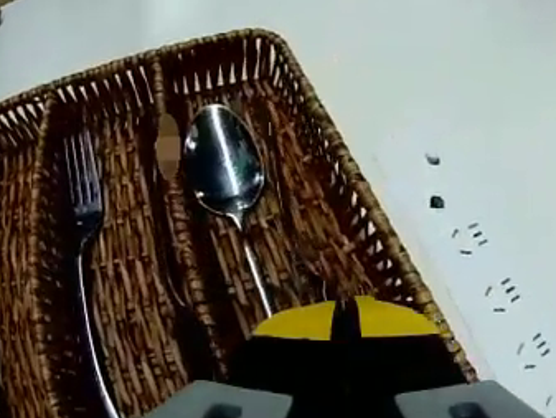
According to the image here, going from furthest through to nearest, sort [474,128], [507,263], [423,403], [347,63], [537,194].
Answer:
[347,63] → [474,128] → [537,194] → [507,263] → [423,403]

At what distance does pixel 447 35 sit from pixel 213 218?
29.7 centimetres

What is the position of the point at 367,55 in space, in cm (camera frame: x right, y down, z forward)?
(7.6, -13.3, 27.4)

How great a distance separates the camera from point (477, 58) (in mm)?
278

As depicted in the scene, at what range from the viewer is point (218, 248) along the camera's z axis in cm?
18.6

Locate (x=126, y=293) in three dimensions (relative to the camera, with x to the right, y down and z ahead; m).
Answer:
(-0.084, 0.049, 0.176)

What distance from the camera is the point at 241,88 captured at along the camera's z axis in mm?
239

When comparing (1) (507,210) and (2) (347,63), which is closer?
(1) (507,210)

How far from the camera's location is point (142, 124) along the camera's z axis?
0.760ft

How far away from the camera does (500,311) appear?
16.6 cm

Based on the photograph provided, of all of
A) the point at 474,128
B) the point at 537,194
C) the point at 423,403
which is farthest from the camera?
the point at 474,128

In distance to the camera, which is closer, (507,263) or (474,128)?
(507,263)

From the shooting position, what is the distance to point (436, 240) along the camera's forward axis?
189mm

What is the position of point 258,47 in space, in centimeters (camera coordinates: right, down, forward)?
(-1.6, -10.8, 21.8)

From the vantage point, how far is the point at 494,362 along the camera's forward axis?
15.1cm

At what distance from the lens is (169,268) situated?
0.183 m

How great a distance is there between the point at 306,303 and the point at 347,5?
0.305 meters

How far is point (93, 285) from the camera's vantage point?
0.177 m

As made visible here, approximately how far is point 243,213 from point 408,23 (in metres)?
0.270

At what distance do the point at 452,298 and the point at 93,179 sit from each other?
22.8 centimetres

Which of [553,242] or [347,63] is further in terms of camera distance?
[347,63]

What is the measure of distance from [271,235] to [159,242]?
6.4 cm

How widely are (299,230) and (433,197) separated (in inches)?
3.46
